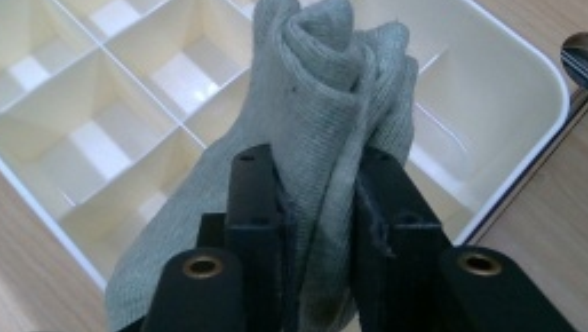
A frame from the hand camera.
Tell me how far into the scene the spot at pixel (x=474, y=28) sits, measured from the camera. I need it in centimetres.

Roughly 23.3 centimetres.

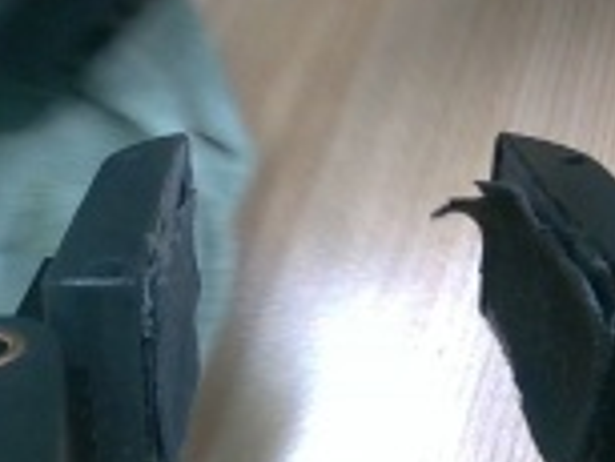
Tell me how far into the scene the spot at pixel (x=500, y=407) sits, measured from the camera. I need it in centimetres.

Roughly 15.0 centimetres.

